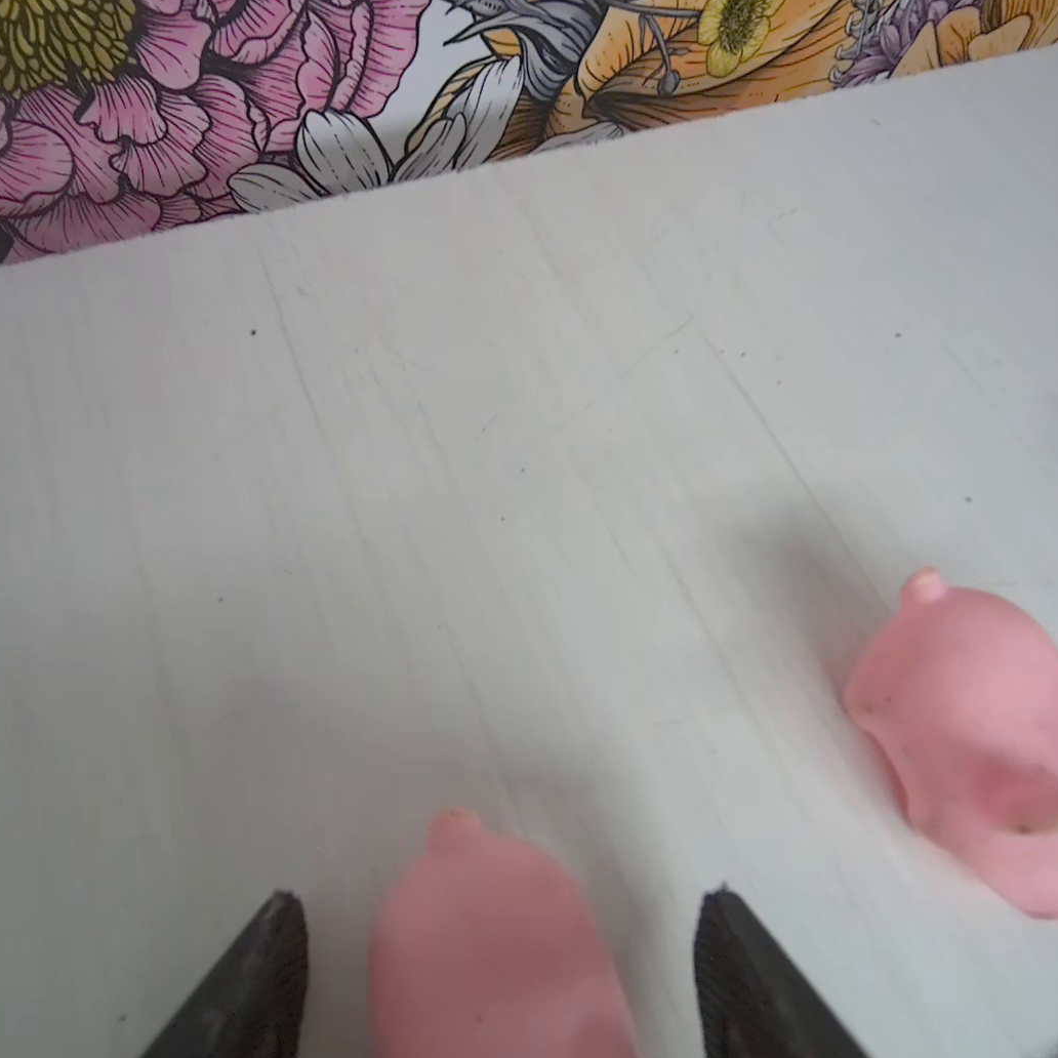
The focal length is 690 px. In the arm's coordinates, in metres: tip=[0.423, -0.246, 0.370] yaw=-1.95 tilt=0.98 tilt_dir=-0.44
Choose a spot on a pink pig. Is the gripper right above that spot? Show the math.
Pink pig: at (1025, 779)
Spot straight below the gripper: (500, 944)
Offset right in the picture ≈ 0.072 m
Offset up in the picture ≈ 0.018 m
Picture right, in the arm's axes = (cos(yaw), sin(yaw)) = (cos(-1.95), sin(-1.95)) = (-0.370, -0.929)
Picture up, in the arm's axes = (-sin(yaw), cos(yaw)) = (0.929, -0.370)
Move = offset right × picture right + offset up × picture up = 0.072 × (-0.370, -0.929) + 0.018 × (0.929, -0.370) = (-0.010, -0.074) m
New position = tip + move = (0.423, -0.246) + (-0.010, -0.074) = (0.413, -0.320) m
Length of the move = √((-0.010)² + (-0.074)²) = 0.075 m
Lined up (within 0.02 m)? 0.075 ≥ 0.02, so no
